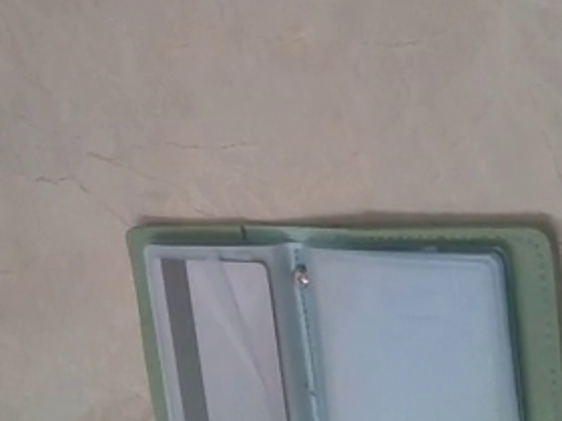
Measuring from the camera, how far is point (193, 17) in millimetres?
260

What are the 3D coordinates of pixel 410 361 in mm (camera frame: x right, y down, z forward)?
(35, 42, 223)

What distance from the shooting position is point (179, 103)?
272 millimetres

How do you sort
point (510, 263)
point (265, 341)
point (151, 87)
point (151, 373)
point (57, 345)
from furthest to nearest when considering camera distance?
point (57, 345)
point (151, 373)
point (151, 87)
point (265, 341)
point (510, 263)

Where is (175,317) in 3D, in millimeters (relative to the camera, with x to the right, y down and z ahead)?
(-38, 38, 283)

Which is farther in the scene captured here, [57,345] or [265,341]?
[57,345]

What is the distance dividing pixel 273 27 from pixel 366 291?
8.4cm

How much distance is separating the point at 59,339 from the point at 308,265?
0.519ft

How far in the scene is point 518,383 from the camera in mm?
206

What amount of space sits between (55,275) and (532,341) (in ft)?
0.701

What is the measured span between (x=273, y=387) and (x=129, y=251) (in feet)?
0.265

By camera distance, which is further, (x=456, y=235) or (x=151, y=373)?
(x=151, y=373)

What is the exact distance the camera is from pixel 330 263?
0.236 m

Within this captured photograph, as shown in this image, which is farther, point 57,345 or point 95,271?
point 57,345

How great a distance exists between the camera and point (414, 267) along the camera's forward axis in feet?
0.713

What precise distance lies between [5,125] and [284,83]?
0.531 feet

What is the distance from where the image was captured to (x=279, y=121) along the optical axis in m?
0.246

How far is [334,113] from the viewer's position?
9.17 inches

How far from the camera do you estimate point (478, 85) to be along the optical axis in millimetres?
204

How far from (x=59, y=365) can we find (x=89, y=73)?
13.9 centimetres

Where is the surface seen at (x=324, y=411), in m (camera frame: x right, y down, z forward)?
(0.013, 0.063, 0.250)

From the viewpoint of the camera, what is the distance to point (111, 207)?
0.308m

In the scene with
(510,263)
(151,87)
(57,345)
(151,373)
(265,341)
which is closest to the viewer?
(510,263)
